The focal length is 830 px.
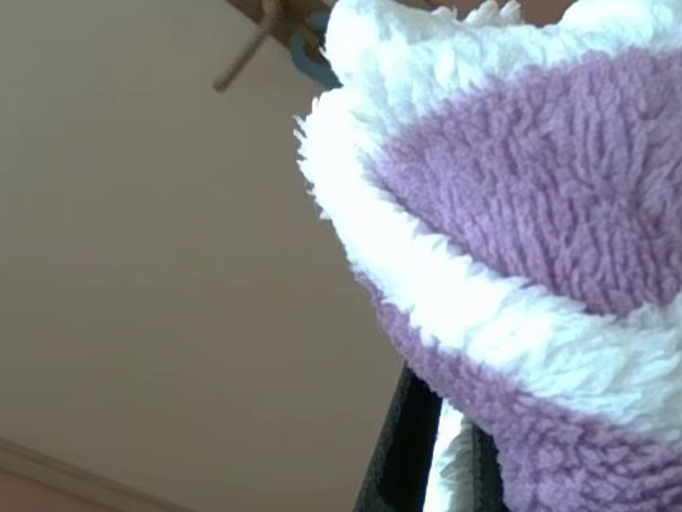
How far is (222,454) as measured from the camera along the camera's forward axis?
1553mm

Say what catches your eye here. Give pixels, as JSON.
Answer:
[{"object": "towel", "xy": [624, 220]}]

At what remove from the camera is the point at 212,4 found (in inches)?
45.00

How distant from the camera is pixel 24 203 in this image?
4.221 ft

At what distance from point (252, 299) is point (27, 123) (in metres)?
0.401

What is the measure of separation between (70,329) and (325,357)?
0.401 metres

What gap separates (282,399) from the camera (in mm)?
1492

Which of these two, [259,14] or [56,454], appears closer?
[259,14]

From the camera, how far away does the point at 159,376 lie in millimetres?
1456

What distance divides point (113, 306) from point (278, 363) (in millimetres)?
276

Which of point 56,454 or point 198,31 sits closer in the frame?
point 198,31

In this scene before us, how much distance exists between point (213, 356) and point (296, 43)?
0.555 meters

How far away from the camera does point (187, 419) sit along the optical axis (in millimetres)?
1509

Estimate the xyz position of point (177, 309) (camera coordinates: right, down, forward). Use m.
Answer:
(-0.253, 0.087, 1.386)

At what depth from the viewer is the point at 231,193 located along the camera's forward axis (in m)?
1.282

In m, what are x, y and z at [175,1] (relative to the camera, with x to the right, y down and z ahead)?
(-0.204, -0.324, 1.141)

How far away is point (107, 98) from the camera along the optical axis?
120.7 cm
